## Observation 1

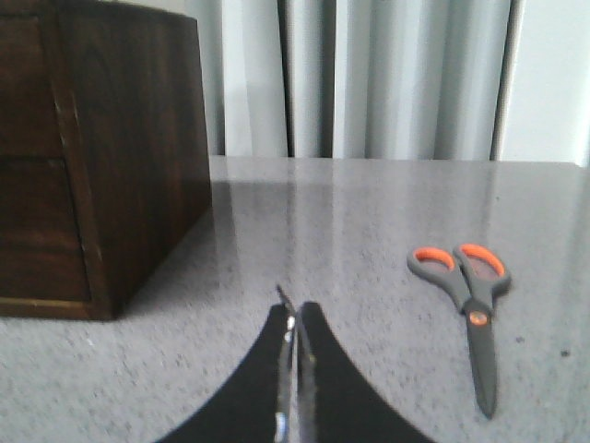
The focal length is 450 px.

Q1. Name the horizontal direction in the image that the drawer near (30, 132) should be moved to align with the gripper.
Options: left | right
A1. right

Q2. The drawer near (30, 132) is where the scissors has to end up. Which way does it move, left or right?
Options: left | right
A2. left

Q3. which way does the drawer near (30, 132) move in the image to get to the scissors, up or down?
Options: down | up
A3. down

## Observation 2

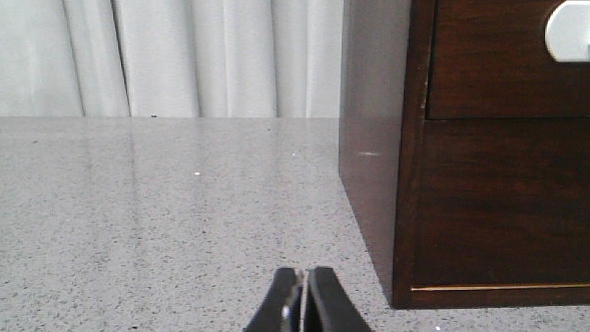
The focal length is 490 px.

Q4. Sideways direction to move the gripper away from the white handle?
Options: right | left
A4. left

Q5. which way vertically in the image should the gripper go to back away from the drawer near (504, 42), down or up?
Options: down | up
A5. down

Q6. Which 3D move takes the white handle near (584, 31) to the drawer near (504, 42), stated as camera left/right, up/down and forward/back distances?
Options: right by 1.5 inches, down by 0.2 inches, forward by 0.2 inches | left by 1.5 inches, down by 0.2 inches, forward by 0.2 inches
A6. left by 1.5 inches, down by 0.2 inches, forward by 0.2 inches

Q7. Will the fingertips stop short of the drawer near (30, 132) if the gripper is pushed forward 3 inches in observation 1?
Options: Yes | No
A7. Yes

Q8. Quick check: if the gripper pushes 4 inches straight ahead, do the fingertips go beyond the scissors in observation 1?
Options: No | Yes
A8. No

